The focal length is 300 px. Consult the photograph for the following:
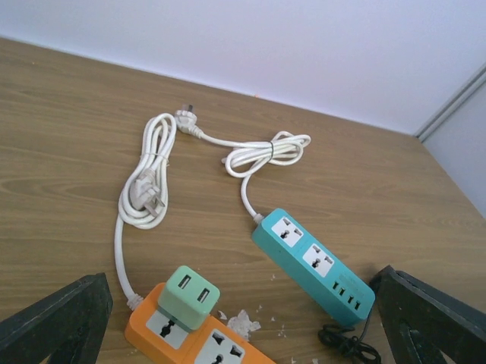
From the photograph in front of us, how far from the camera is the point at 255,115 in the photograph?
58.0cm

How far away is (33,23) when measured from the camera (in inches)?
18.42

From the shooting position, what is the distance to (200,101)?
54.3 cm

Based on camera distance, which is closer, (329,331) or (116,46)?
(329,331)

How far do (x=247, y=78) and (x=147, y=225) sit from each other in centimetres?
40.9

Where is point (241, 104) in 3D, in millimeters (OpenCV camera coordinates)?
(-2, -159, 589)

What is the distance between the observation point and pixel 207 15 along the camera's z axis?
506 mm

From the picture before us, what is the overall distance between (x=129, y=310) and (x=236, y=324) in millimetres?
104

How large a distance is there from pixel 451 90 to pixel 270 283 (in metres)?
0.745

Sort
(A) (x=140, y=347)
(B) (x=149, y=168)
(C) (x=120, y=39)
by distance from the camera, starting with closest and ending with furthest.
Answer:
(A) (x=140, y=347), (B) (x=149, y=168), (C) (x=120, y=39)

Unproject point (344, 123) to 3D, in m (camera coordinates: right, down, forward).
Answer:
(0.246, -0.146, 0.710)

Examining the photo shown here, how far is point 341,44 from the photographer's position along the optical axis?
59.7cm

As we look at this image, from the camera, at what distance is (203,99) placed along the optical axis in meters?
0.551

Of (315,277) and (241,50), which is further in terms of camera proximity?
(241,50)

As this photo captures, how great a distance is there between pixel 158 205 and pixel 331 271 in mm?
216

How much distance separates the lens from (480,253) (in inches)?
21.94

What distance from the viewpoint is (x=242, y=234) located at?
377 mm
